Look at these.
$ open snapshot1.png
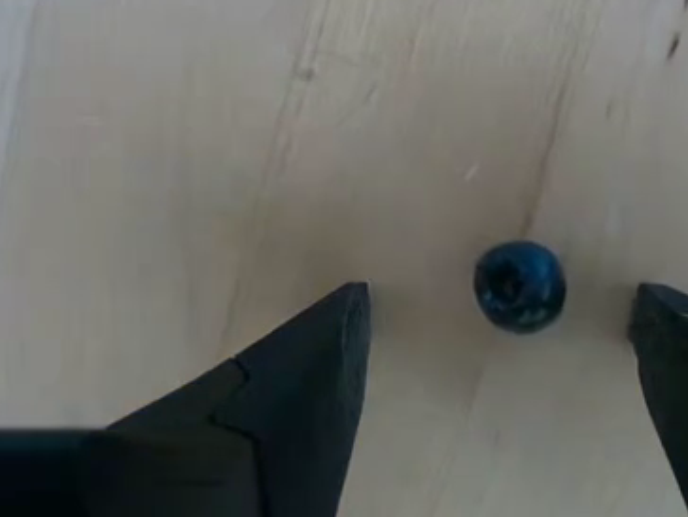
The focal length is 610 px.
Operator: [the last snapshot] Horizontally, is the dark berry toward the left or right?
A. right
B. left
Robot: A.
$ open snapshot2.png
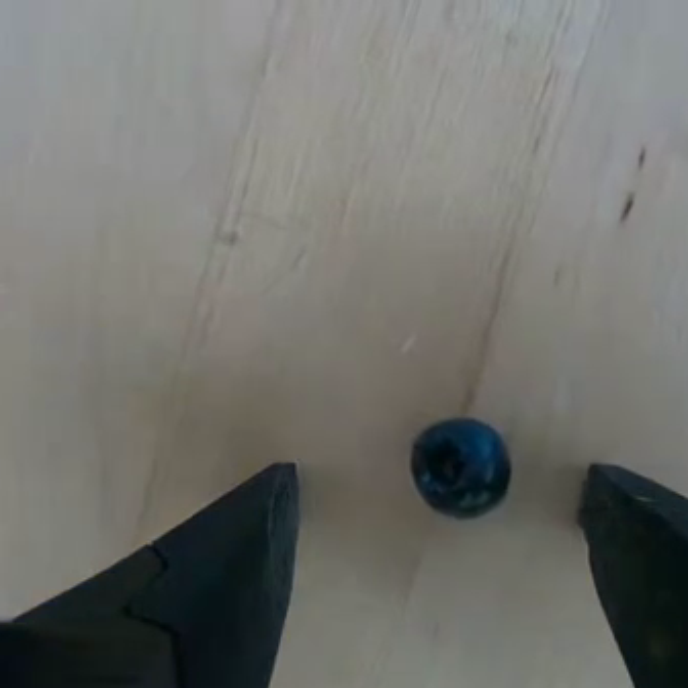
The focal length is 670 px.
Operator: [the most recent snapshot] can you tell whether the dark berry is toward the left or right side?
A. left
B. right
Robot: B.
